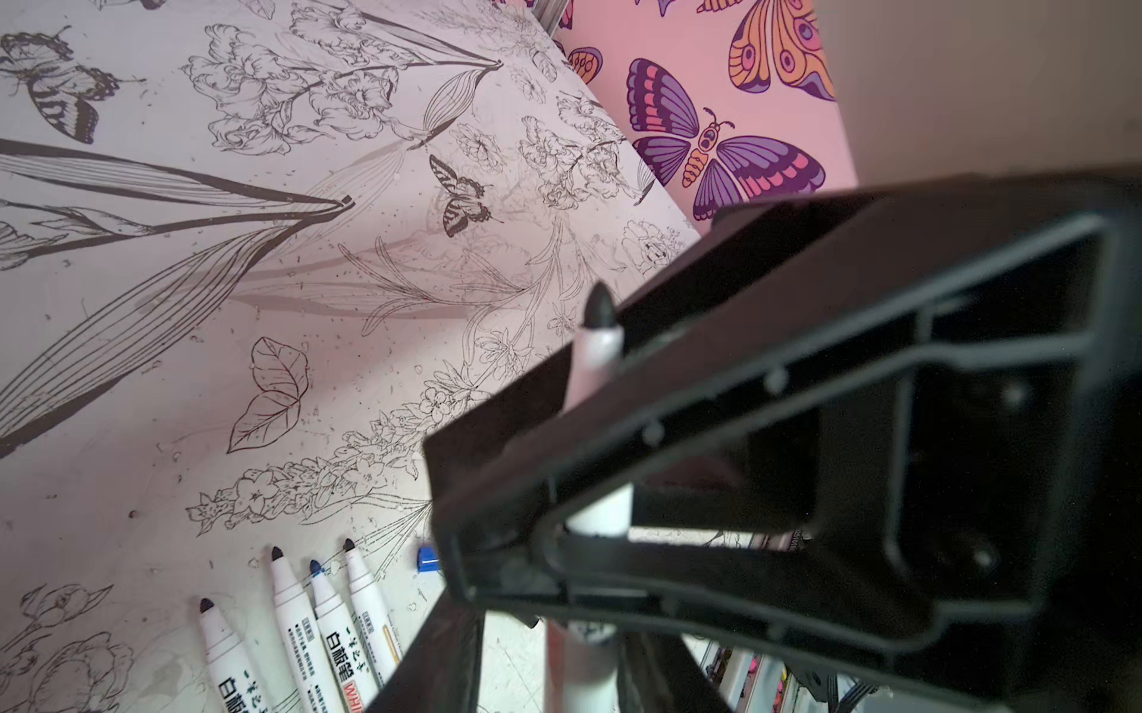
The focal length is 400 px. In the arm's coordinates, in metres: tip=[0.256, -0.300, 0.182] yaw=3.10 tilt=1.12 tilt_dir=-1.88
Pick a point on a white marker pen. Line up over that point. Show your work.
White marker pen: pixel (311, 669)
Spot straight below the gripper: (395, 612)
Error right in the image ≈ -0.034 m
Error up in the image ≈ -0.021 m
Image right, in the arm's axes = (cos(yaw), sin(yaw)) = (cos(3.10), sin(3.10)) = (-0.999, 0.042)
Image up, in the arm's axes = (-sin(yaw), cos(yaw)) = (-0.042, -0.999)
Move = error right * image right + error up * image up = -0.034 * (-0.999, 0.042) + (-0.021) * (-0.042, -0.999) = (0.035, 0.020) m
New position = tip + move = (0.256, -0.300) + (0.035, 0.020) = (0.291, -0.280) m
Distance to move = sqrt(0.035^2 + 0.020^2) = 0.040 m
Lined up before the move (within 0.02 m)? 0.040 >= 0.02, so no
